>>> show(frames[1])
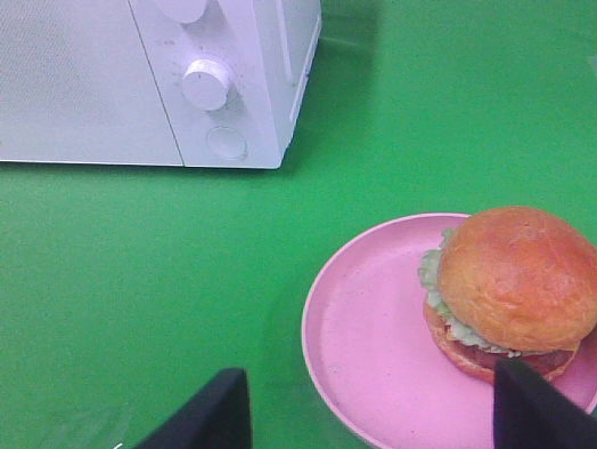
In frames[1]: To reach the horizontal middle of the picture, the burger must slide left.
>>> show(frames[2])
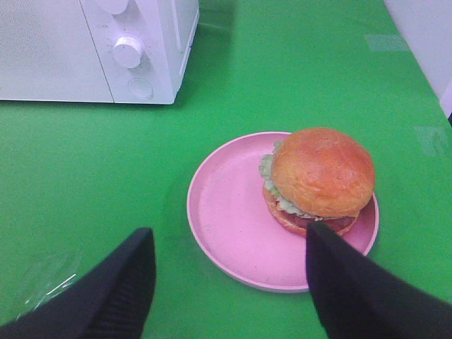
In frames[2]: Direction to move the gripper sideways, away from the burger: left.
